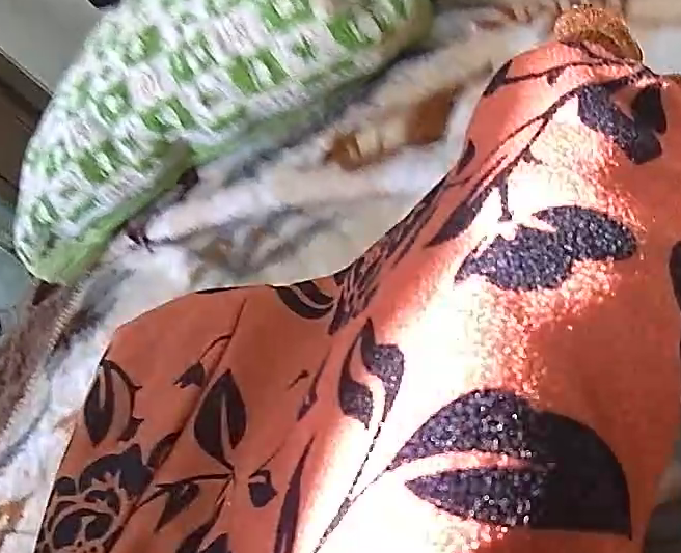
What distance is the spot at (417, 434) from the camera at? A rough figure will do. Around 3 inches.
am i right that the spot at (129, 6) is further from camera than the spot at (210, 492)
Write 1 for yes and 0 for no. 1
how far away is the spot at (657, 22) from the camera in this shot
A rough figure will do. Around 14 inches.
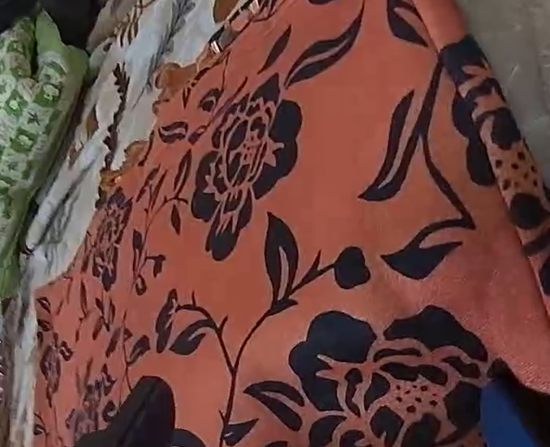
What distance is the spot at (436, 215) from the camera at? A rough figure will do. Around 5 inches.
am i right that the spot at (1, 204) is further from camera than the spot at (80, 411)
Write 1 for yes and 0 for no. 1
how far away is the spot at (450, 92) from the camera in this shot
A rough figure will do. Around 5 inches.
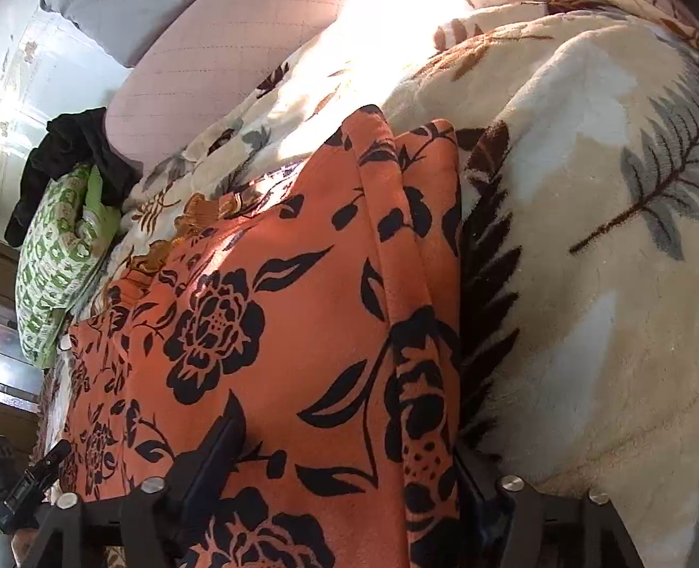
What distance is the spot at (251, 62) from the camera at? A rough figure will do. Around 13 inches.
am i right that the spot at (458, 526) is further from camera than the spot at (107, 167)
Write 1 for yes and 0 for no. 0
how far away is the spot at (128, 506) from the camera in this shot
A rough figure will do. Around 2 inches.
